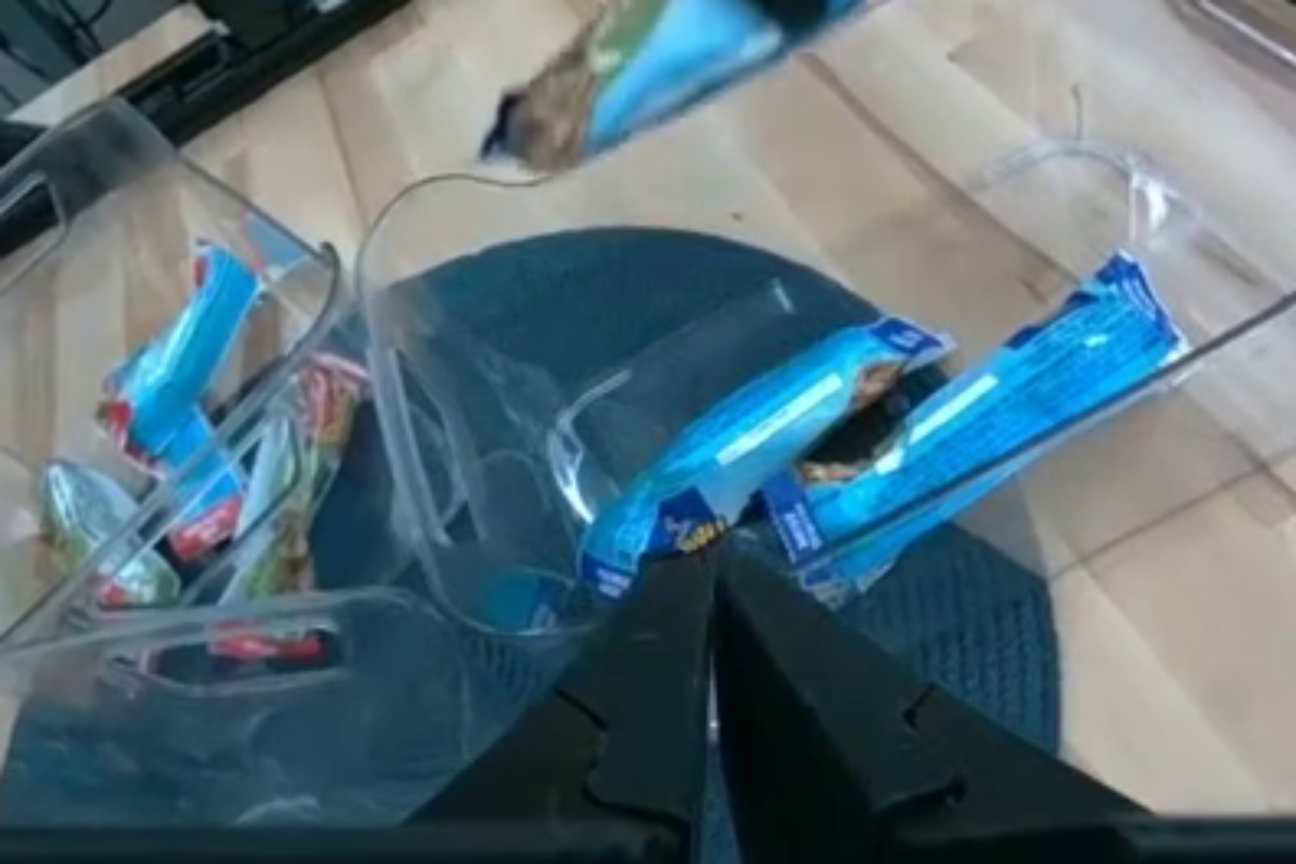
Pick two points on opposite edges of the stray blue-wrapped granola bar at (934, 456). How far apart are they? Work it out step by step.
Real span ≈ 12.9 cm
Opposite edges: (790, 552), (1162, 307)
Span in pixels = sqrt((1162 - 790)^2 + (552 - 307)^2) = 445 px
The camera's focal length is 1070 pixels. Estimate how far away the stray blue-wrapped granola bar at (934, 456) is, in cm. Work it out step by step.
Depth = focal length * real span / span in pixels = 1070 * 12.9 / 445 = 31.0 cm
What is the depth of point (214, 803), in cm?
35.6
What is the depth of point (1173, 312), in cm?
32.5
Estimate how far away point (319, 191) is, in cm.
55.3
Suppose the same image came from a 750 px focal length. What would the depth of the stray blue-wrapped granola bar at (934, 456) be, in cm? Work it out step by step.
Depth = focal length * real span / span in pixels = 750 * 12.9 / 445 = 21.7 cm
